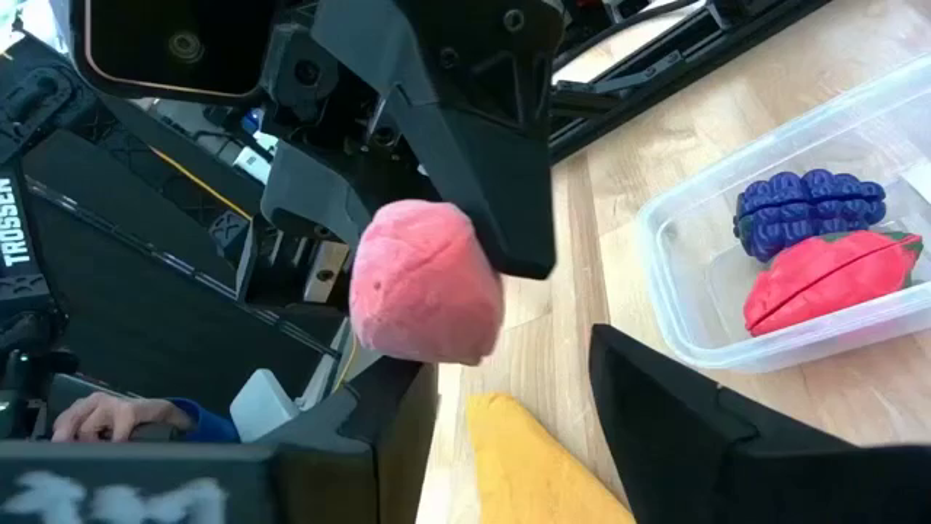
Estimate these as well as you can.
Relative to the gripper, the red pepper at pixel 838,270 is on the right.
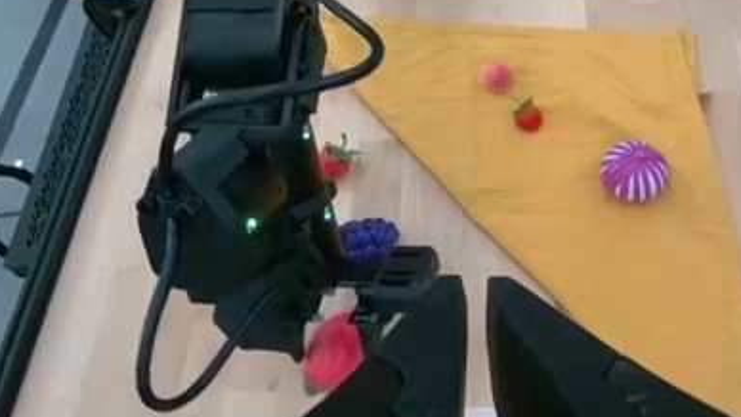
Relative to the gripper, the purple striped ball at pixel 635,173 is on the right.
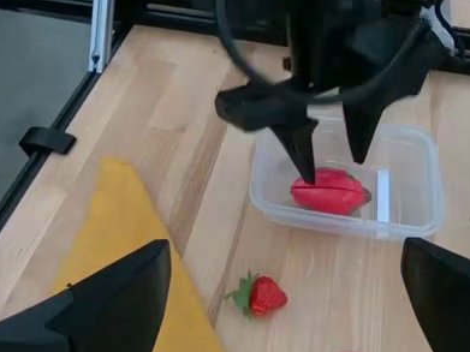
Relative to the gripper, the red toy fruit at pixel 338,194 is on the right.
